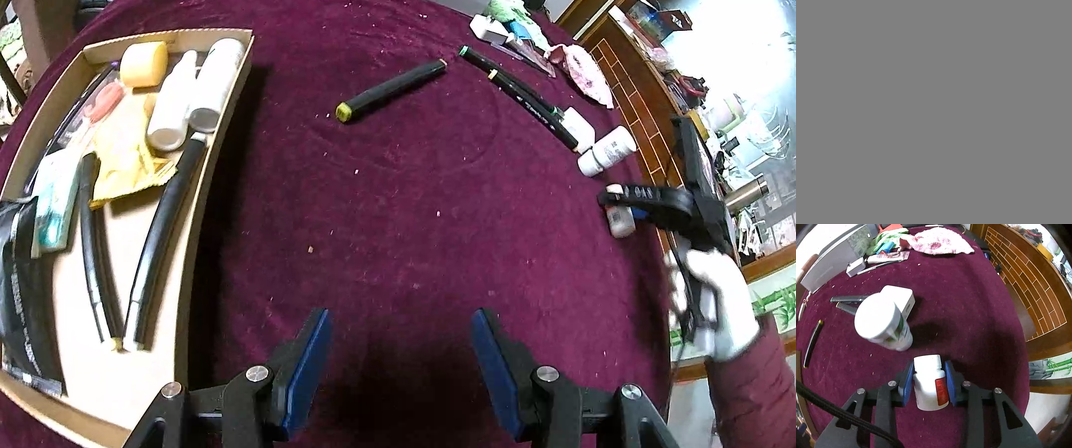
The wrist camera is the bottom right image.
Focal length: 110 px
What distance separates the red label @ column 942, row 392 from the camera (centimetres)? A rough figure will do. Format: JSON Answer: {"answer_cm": 10}
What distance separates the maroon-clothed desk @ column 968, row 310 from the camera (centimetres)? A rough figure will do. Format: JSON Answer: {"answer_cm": 15}
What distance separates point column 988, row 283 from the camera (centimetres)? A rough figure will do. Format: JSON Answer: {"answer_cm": 16}
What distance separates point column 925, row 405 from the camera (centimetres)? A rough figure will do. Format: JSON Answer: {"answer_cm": 9}
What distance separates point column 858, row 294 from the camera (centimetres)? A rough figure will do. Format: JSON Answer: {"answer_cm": 17}
